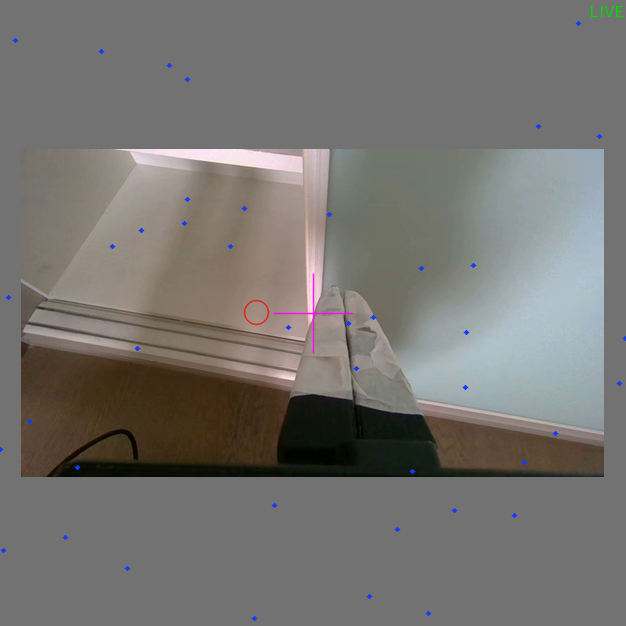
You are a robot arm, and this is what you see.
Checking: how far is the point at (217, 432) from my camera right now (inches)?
about 25.4 inches

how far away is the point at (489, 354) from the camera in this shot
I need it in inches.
about 15.0 inches

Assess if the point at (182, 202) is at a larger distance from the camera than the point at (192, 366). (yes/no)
yes

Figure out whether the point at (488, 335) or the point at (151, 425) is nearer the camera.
the point at (488, 335)

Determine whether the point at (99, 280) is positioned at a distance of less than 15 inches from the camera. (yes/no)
no

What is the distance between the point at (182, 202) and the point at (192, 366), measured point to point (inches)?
about 18.8 inches

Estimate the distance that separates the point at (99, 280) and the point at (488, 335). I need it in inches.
about 32.8 inches

